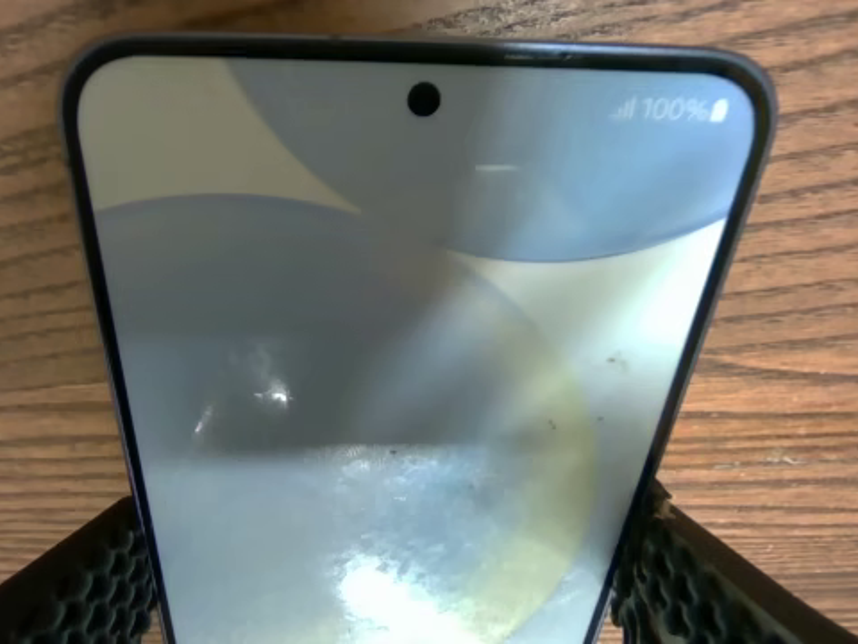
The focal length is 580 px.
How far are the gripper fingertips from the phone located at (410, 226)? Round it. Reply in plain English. It's 2 inches.
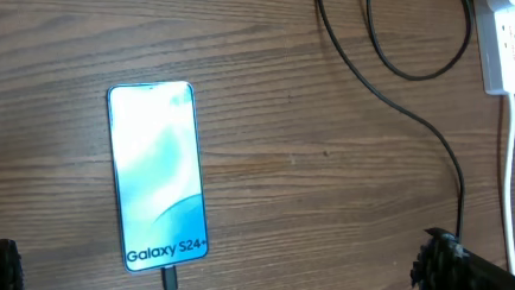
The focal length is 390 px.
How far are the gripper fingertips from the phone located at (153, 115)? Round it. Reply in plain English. It's 10 inches.
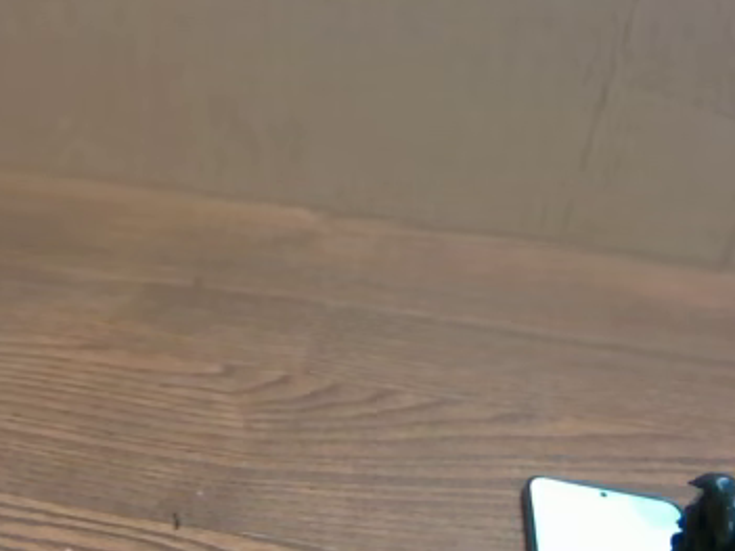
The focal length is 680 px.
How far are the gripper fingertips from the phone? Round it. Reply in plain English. It's 11 inches.
